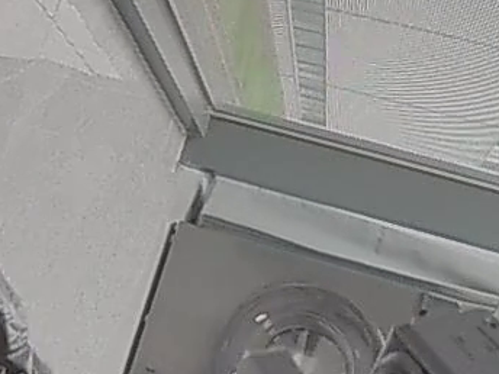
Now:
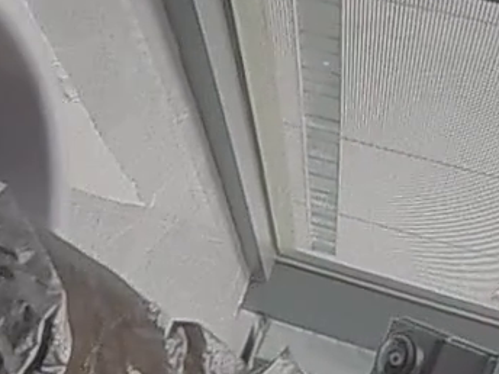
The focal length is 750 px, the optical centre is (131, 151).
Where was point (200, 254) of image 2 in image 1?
[115, 108]
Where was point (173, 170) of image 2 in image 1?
[65, 20]
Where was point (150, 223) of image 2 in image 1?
[41, 75]
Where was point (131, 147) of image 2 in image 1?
out of view
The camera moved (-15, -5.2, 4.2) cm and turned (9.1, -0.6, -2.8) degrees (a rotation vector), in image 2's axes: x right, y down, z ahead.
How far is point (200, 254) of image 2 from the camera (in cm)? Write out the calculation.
In image 1: (115, 108)
Lens distortion: small
With the camera's turn undone = (115, 108) rotated by (-9.1, 0.6, 2.8) degrees = (122, 227)
Parallax in x = 122 − 200 = -78 px
Pixels from centre = 122 − 131 = -9 px
Depth = (focal length × move right − pixels from centre × move ahead) / parallax = (750 × (-15) − (-9) × 4.2) / (-78) = (-11250 − (-37.8)) / (-78) = -11212.2 / (-78) = 143.7 cm
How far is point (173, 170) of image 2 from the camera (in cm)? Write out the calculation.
In image 1: (65, 20)
Lens distortion: small
With the camera's turn undone = (65, 20) rotated by (-9.1, 0.6, 2.8) degrees = (77, 138)
Parallax in x = 77 − 173 = -96 px
Pixels from centre = 77 − 131 = -54 px
Depth = (focal length × move right − pixels from centre × move ahead) / parallax = (750 × (-15) − (-54) × 4.2) / (-96) = (-11250 − (-226.8)) / (-96) = -11023.2 / (-96) = 114.8 cm
